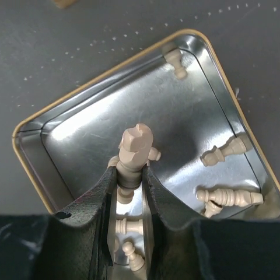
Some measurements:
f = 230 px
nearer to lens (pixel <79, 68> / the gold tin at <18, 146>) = gold tin at <18, 146>
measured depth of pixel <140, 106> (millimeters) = 235
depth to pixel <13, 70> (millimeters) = 238
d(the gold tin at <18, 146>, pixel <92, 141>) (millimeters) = 71
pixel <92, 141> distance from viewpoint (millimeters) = 240
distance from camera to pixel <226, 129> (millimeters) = 234
